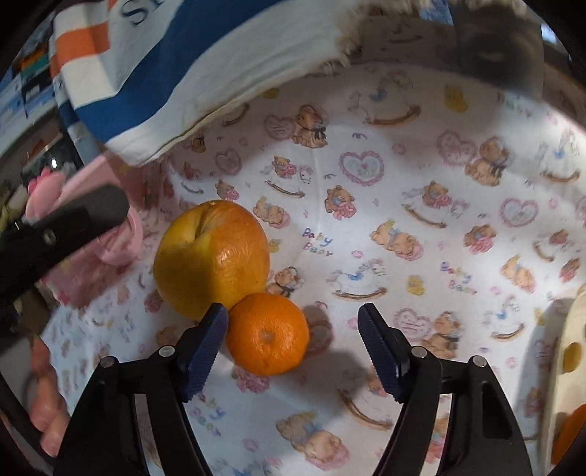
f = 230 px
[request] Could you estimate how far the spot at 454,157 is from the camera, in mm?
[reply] 109 mm, roughly.
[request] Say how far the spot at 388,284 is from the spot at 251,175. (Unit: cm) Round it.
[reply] My estimate is 16 cm.
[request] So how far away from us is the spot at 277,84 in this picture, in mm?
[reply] About 100 mm.
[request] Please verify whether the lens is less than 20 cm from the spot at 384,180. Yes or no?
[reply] Yes.
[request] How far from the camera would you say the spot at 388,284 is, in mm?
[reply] It's 161 mm away.
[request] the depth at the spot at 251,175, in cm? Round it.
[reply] It's about 22 cm away.
